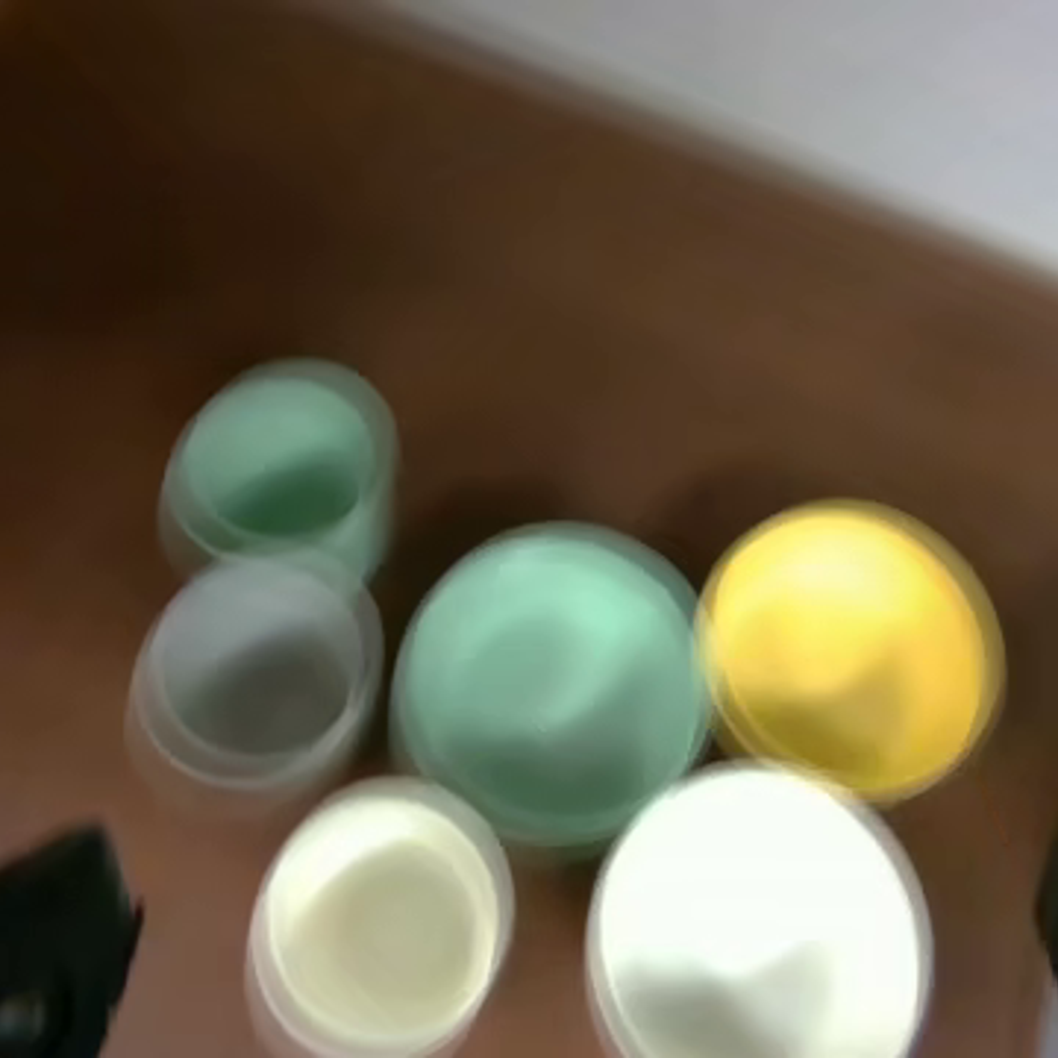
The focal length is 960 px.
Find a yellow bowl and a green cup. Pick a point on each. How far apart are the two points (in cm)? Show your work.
Yellow bowl: at (850, 648), depth ≈ 43.6 cm
Green cup: at (280, 465), depth ≈ 39.2 cm
Difference across the image ≈ 25.9 cm
Depth difference = 43.6 − 39.2 = 4.4 cm
Distance = √(difference across the image² + depth difference²) = √(25.9² + 4.4²) = 26.3 cm
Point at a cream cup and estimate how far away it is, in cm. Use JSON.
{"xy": [377, 912], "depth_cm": 37.3}
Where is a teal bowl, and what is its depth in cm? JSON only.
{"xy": [548, 677], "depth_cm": 41.8}
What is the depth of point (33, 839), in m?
0.376
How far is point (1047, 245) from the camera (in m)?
0.534
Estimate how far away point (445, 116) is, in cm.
55.8
